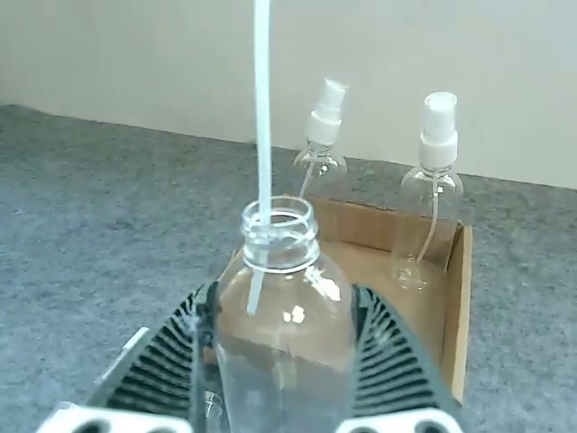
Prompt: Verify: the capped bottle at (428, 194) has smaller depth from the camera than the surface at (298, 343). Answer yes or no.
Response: No

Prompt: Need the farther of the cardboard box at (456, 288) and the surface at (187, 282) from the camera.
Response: The surface at (187, 282)

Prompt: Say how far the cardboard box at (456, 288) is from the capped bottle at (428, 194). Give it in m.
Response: 0.065 m

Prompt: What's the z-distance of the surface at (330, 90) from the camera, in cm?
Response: 26.5 cm

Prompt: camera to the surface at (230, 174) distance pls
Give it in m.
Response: 0.455 m

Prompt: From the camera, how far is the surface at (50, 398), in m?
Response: 0.245 m

